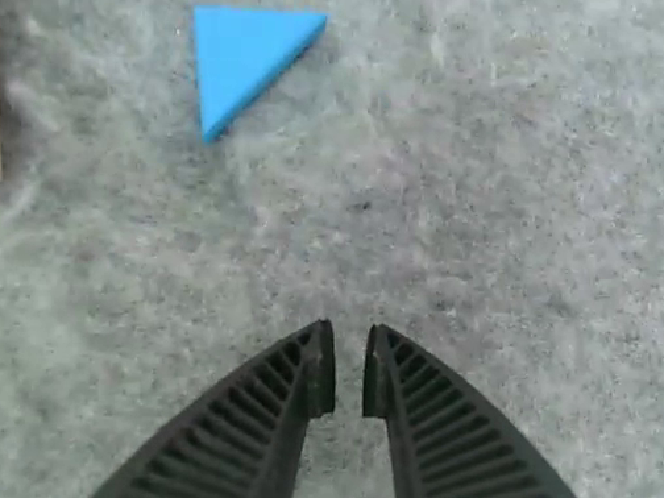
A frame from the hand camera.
### Depth ordering question: the point at 464,182 in front of the point at 5,63 relative to the camera? Answer yes or no.
No.

### Which is the more faraway one, the point at 521,478 or the point at 12,58?
The point at 12,58.

### What's the range from the camera to the point at 509,402? A rough figure will do.
7 inches.

### How far does the point at 310,273 lie from the point of view of this shot? A rough figure will do.
6 inches.

### Tell me the distance from the camera to the point at 614,395. A rough figure will do.
7 inches.

### From the point at 12,58, how far is the point at 509,402? A rough figure will do.
6 inches.

